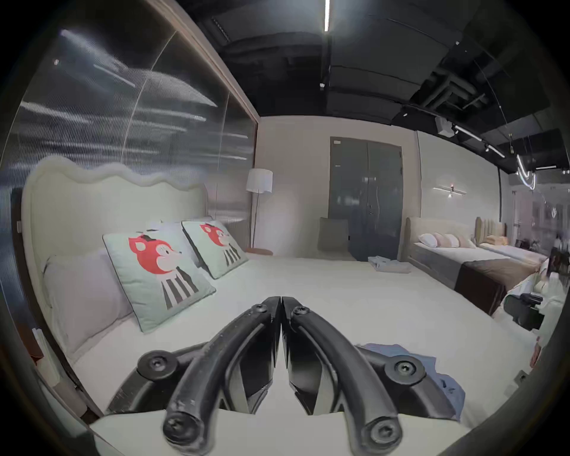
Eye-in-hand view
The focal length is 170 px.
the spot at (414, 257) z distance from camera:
2.30 metres
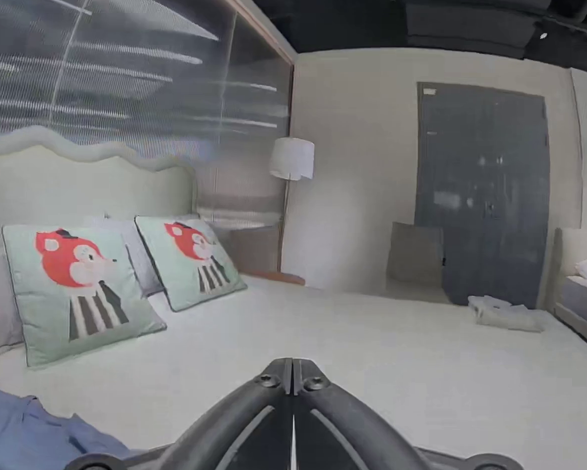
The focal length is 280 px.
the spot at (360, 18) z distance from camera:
2.65 metres
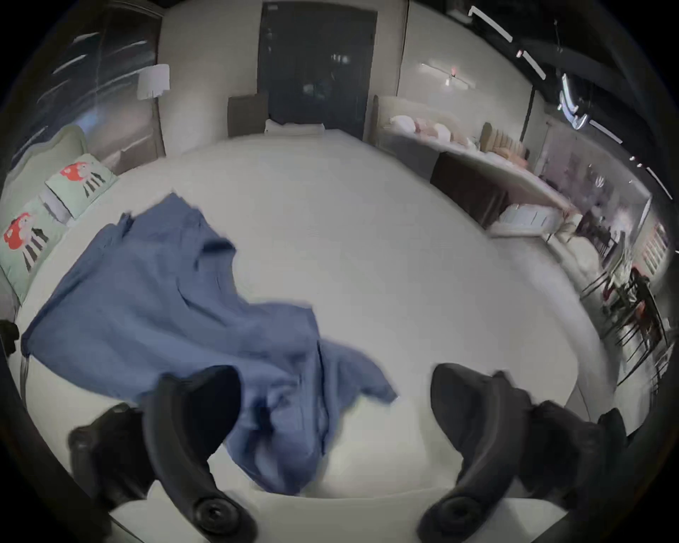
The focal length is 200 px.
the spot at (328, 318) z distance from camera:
0.18 metres
